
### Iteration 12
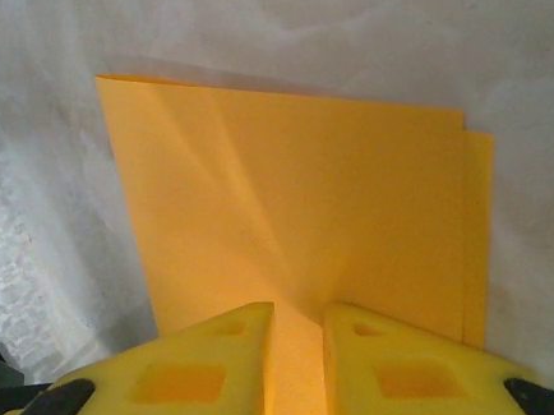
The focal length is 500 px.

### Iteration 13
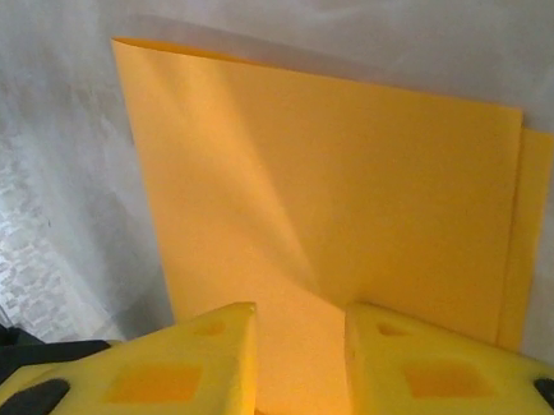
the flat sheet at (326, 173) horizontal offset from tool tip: 0.4 centimeters to the right

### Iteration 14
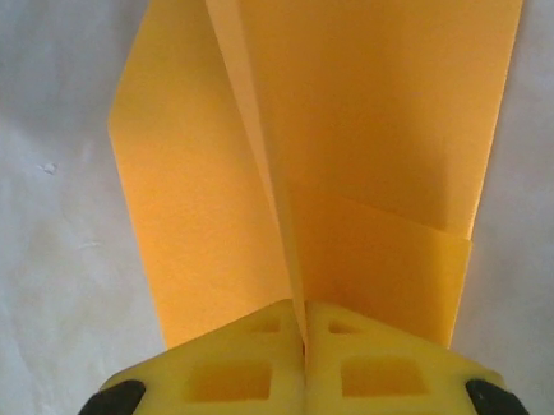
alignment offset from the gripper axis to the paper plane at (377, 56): 1.5 centimeters to the right; 4.4 centimeters up

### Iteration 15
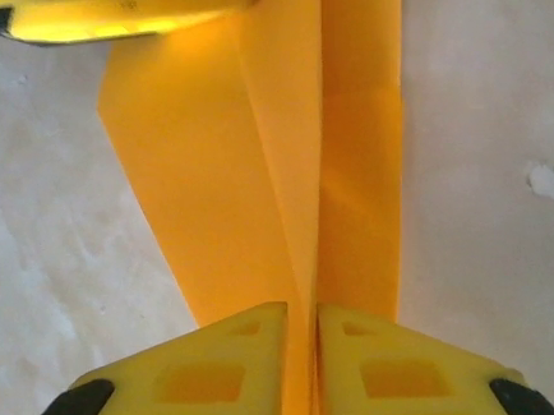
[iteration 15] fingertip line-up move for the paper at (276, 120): 0.6 centimeters to the left; 2.4 centimeters up
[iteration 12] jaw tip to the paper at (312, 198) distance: 2.6 centimeters
